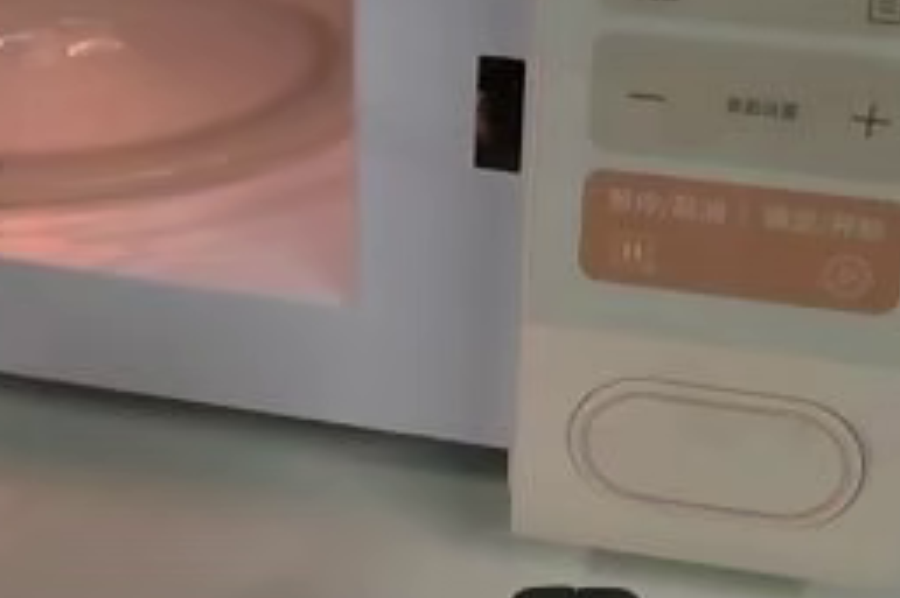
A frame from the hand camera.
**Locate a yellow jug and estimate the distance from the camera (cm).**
not visible

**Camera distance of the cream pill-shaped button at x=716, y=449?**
approx. 26.8cm

